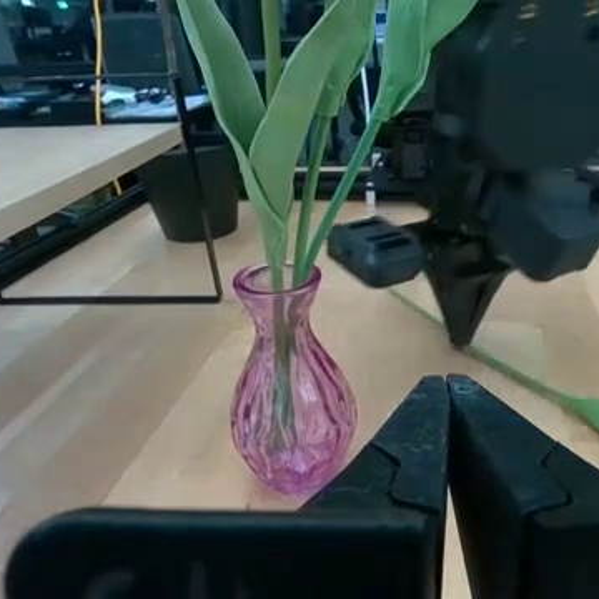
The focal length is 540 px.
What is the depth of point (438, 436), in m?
0.076
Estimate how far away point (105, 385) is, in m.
0.357
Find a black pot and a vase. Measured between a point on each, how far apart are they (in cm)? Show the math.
Black pot: pixel (165, 175), depth ≈ 54.4 cm
Vase: pixel (295, 401), depth ≈ 23.2 cm
Difference across the image ≈ 25.0 cm
Depth difference = 54.4 − 23.2 = 31.2 cm
Distance = √(difference across the image² + depth difference²) = √(25.0² + 31.2²) = 40.0 cm
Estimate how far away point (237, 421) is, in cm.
24.2
